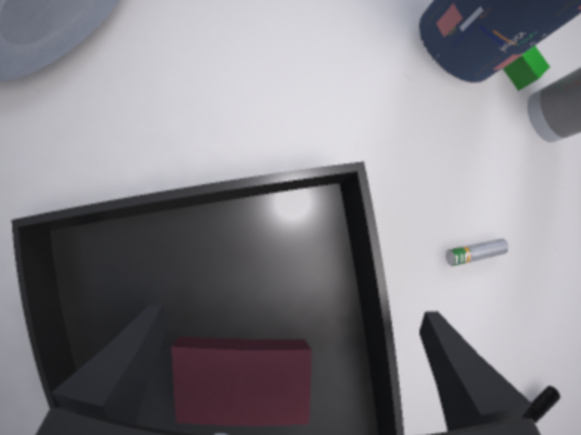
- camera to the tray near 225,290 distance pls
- 6.9 inches.
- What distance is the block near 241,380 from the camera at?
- 6.0 inches.
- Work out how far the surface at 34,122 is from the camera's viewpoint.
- 6.7 inches.
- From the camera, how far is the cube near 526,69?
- 7.7 inches.
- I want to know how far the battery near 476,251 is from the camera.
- 7.3 inches.
